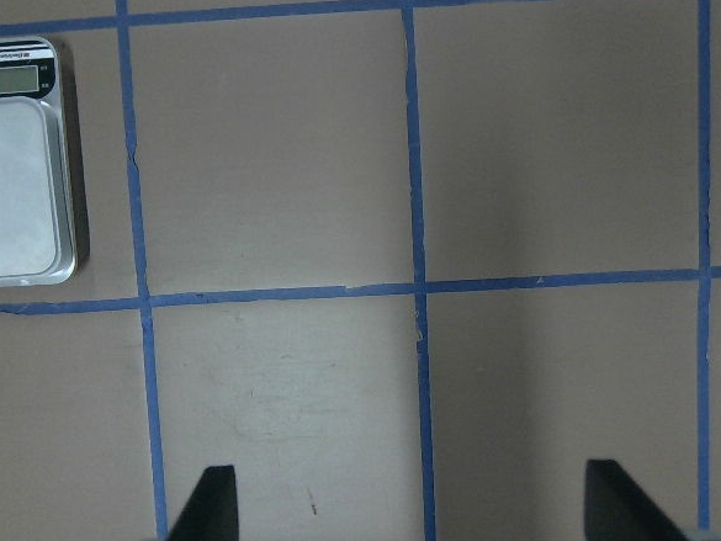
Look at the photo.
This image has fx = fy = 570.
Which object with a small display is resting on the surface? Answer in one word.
Scale

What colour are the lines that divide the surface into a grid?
The grid lines are blue.

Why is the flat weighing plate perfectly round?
It isn't round; the plate is a rectangle with rounded corners.

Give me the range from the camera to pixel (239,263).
approximately 49.9 cm

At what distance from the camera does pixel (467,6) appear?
approximately 47.6 cm

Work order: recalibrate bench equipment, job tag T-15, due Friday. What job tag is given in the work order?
The job tag is T-15.

